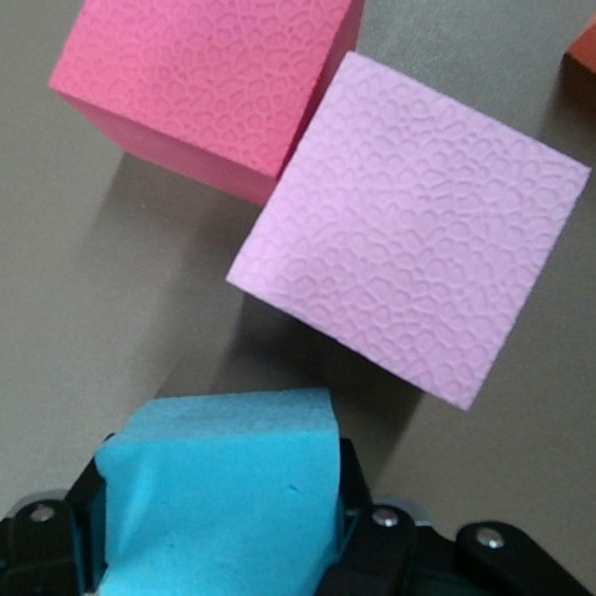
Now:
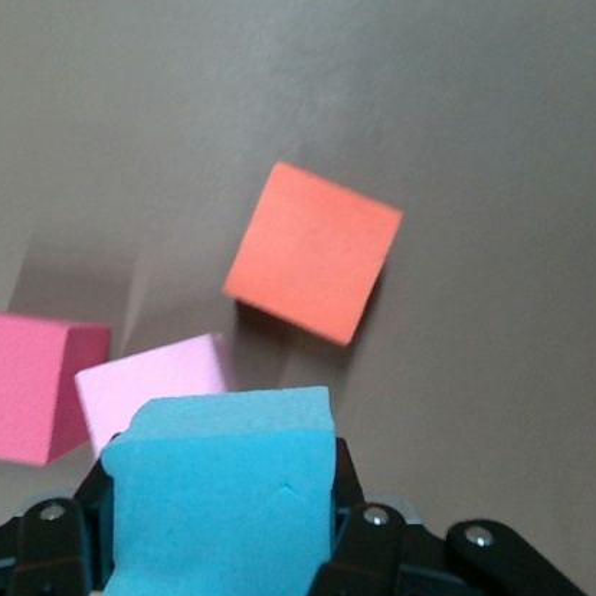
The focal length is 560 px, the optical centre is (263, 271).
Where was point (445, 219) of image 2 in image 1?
out of view
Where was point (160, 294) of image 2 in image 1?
[444, 20]
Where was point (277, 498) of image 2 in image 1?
moved
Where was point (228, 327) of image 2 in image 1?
[541, 96]
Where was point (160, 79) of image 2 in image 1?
out of view
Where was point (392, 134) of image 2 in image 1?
out of view
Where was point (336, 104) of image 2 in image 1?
out of view
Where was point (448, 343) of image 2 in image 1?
out of view
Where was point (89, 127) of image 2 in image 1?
out of view
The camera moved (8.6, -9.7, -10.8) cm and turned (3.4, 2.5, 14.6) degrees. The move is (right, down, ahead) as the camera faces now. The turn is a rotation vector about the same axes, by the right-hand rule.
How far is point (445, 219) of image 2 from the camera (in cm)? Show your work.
In image 1: out of view, so can't triangulate
Estimated depth ≈ 29.8 cm
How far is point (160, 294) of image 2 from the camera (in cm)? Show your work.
In image 1: (444, 20)
Lens distortion: small
Without the rotation = (444, 20) rotated by (-3.4, -2.5, -14.6) degrees = (351, 28)
Disparity in y = 28 − 294 = -266 px
Pixels from centre = 28 − 271 = -243 px
Depth = (focal length × move down − pixels from centre × move ahead) ÷ disparity = (560 × (-9.7) − (-243) × (-10.8)) ÷ (-266) = (-5432 − 2624.4) ÷ (-266) = -8056.4 ÷ (-266) = 30.3 cm
